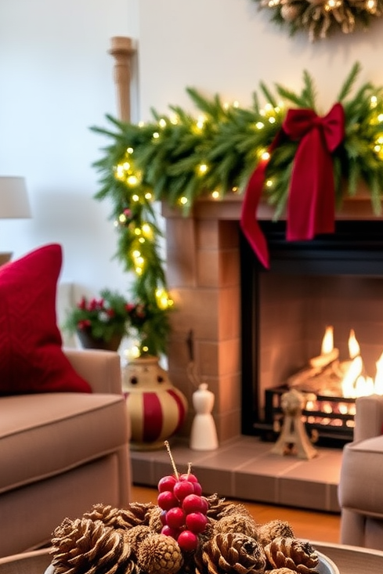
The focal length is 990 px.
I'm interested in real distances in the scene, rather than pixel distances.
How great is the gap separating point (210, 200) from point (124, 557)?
284 cm

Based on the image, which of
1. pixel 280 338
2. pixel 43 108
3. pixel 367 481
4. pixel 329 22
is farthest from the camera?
pixel 43 108

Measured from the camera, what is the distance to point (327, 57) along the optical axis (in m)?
3.48

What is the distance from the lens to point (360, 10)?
3.37 metres

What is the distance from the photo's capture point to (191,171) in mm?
3619

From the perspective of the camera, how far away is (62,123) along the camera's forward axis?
185 inches

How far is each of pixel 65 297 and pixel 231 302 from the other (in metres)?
1.12

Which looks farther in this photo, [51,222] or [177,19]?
[51,222]

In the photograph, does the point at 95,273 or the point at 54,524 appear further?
the point at 95,273

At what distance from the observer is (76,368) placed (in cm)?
299

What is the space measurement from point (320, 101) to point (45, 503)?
175 centimetres

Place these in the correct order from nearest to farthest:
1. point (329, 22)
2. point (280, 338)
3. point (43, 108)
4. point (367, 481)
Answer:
point (367, 481) → point (329, 22) → point (280, 338) → point (43, 108)

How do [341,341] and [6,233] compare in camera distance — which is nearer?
[341,341]

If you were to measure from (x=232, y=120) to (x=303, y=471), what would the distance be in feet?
4.12

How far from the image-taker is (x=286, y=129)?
336cm

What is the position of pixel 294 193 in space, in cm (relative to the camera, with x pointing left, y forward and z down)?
(-34, 335, -31)

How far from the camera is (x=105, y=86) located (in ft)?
15.0

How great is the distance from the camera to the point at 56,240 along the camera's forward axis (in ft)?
15.4

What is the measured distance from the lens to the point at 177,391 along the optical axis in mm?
3731

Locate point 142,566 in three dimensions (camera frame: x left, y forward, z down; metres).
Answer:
(0.05, 0.96, 0.28)

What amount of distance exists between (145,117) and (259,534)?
2.96 m

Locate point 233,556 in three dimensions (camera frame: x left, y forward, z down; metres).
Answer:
(-0.04, 0.94, 0.26)

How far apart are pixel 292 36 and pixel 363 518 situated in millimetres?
1884
